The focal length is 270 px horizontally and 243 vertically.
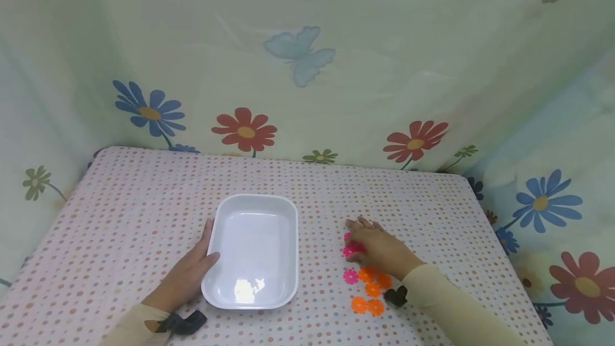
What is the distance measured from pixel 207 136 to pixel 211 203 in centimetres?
18.4

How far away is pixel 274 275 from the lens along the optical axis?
53.2 centimetres

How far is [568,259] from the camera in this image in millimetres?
580

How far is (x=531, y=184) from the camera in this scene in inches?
26.95

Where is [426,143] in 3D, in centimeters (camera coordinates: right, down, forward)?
(30.7, -8.3, 70.2)

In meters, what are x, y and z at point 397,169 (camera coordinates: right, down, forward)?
(0.263, -0.010, 0.792)

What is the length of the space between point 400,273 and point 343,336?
0.161 meters

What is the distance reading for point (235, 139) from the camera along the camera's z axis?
68.3cm

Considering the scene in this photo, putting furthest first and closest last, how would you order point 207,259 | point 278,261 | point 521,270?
point 521,270 → point 278,261 → point 207,259

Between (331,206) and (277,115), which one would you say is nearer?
(277,115)

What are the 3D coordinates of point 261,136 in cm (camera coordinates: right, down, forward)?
(-11.2, -9.9, 66.8)

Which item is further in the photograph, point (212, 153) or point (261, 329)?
point (212, 153)

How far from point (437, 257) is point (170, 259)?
579mm

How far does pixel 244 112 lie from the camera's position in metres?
0.602

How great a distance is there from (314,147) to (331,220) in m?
0.217

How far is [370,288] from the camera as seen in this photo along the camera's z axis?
1.785ft

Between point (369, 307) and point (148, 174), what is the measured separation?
59.6 centimetres

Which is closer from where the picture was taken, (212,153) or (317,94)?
(317,94)

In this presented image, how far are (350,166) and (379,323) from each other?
0.434 meters

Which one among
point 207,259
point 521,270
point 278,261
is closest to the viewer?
point 207,259

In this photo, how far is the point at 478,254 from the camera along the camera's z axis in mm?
635

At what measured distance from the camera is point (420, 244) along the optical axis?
0.634 metres

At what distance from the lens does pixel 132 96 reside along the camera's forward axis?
0.568m
